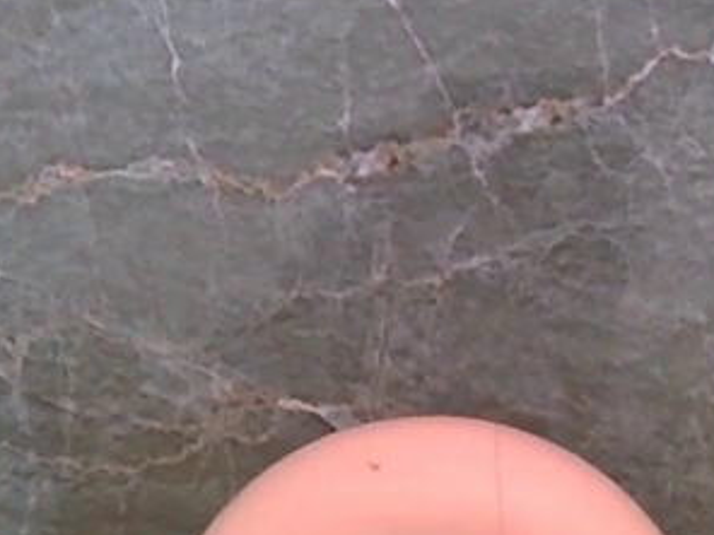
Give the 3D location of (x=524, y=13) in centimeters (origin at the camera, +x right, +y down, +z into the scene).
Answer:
(1.6, -2.4, 8.9)

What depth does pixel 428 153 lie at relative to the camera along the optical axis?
91mm

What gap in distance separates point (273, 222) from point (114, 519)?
1.35 inches

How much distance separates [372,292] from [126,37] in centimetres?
3.5

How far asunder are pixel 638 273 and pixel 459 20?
3.0 centimetres

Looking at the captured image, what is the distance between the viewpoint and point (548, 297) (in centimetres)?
9.1

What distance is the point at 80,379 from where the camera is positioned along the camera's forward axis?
98mm

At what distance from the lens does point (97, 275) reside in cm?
9.7

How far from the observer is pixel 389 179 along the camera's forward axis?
9.2 centimetres

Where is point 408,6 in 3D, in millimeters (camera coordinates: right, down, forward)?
(5, -25, 90)

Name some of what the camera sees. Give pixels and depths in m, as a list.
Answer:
- worktop [389, 44]: 0.091 m

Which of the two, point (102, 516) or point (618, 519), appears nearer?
point (618, 519)

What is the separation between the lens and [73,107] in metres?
0.095

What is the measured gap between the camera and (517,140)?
9.0 centimetres

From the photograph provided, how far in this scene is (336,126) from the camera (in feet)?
0.302
